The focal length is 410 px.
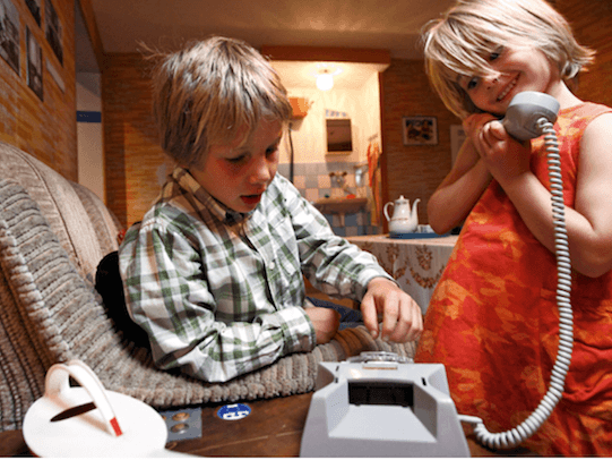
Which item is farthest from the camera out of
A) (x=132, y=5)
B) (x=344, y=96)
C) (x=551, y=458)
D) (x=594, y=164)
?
(x=344, y=96)

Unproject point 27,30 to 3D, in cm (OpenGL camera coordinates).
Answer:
(-115, 83, -162)

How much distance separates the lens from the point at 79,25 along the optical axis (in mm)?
3163

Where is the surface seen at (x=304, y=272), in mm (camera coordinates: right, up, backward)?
(-4, -94, -908)

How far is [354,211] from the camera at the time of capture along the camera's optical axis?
505 centimetres

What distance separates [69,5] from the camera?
2623 millimetres

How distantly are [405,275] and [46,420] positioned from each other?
66.4 inches

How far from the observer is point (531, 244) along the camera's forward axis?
26.6 inches

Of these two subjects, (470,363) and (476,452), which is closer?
(476,452)

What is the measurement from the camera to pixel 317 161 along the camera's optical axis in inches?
197

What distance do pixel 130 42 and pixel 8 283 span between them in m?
4.46

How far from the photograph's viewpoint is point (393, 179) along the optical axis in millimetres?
5002

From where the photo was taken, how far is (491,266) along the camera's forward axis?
2.34 ft

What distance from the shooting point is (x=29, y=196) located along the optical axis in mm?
579

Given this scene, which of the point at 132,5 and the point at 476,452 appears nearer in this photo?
the point at 476,452

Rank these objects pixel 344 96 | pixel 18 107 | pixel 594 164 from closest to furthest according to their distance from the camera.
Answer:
pixel 594 164, pixel 18 107, pixel 344 96

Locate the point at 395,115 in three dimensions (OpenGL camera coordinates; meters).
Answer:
(1.07, 1.39, -5.02)

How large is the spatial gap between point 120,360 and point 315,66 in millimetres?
4460

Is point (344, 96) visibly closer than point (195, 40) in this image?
No

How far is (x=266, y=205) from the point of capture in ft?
2.68

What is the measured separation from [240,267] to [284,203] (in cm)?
22

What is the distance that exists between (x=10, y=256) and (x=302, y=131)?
4.62 meters

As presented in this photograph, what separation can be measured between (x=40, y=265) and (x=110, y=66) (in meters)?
4.63
